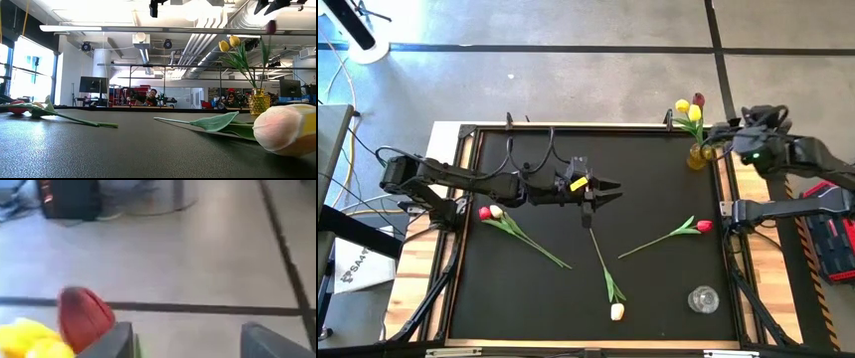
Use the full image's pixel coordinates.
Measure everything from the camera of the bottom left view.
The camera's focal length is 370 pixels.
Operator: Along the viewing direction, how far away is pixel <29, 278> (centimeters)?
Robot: That's 232.1 cm.
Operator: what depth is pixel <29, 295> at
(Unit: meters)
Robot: Its depth is about 2.176 m.
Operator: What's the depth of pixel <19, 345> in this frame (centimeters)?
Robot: I'd estimate 21.1 cm.
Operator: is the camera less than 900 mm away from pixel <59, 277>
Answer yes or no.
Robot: no
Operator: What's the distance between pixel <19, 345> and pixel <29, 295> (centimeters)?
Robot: Somewhere around 208.3 cm.
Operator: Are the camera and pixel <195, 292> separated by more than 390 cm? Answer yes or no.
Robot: no
